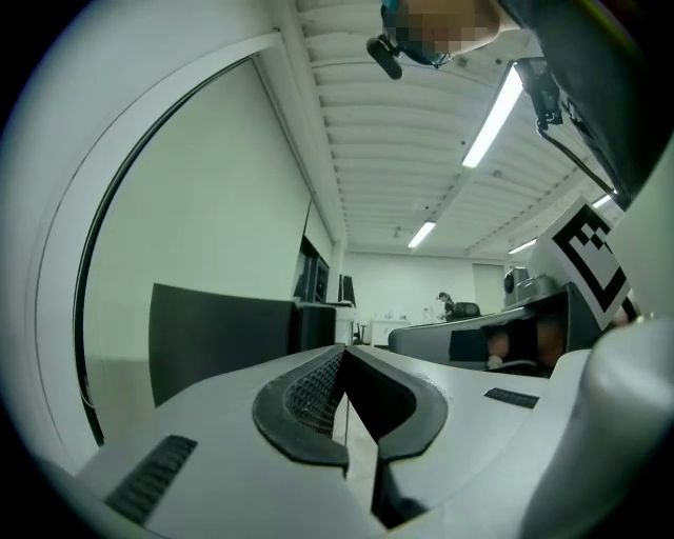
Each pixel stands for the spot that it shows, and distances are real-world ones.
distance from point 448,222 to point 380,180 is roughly 208.6 cm
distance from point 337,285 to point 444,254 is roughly 365.8 cm
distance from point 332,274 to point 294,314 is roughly 373.8 cm
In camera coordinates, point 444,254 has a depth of 460.6 cm.
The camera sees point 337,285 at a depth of 382.3 cm.
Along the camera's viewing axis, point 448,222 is 321.8 cm out.
